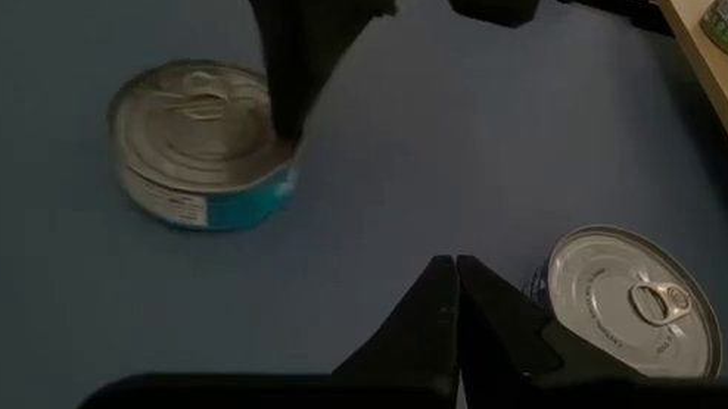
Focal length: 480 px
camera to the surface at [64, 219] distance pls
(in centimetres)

about 22.0 cm

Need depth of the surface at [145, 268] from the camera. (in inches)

about 8.4 in

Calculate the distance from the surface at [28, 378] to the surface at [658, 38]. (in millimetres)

about 526 mm

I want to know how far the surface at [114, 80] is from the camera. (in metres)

about 0.274 m

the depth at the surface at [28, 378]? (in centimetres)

about 18.2 cm

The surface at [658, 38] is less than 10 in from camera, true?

no

